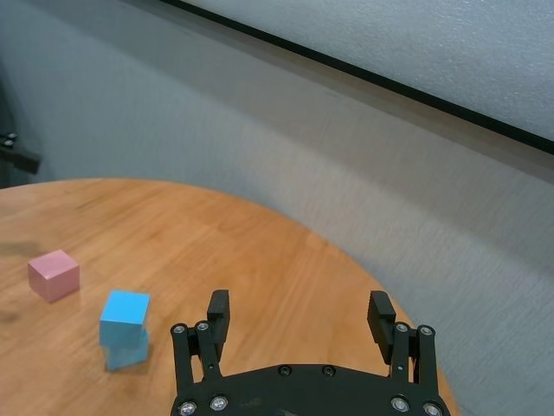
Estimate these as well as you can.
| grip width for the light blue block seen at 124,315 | 1.2 inches |
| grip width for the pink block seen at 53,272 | 1.9 inches |
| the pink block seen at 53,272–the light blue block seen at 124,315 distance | 4.0 inches |
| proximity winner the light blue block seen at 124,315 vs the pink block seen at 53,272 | the light blue block |
